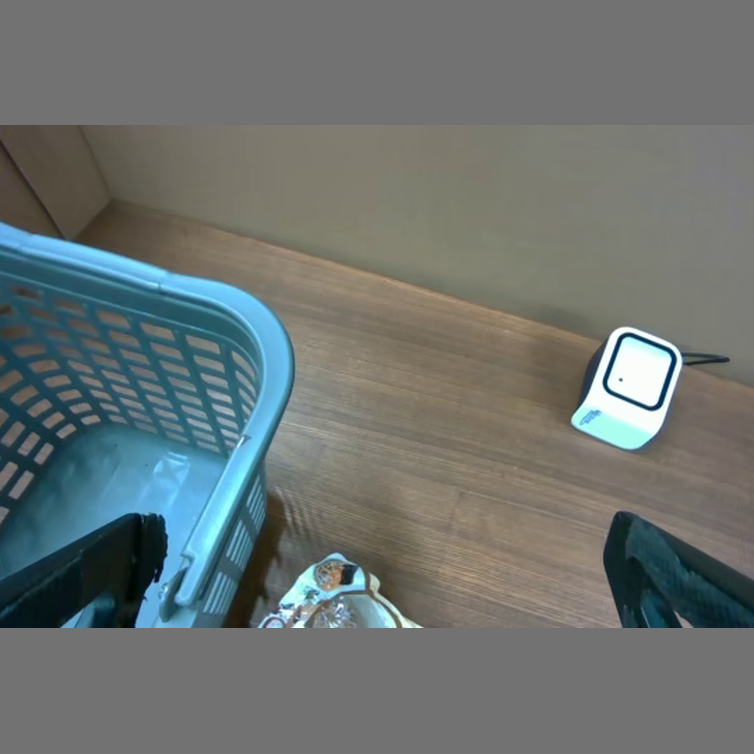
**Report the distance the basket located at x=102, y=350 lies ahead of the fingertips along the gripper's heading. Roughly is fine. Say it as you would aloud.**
Twenty-seven centimetres

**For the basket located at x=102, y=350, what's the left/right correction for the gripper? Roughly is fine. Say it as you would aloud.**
Left twenty-three centimetres

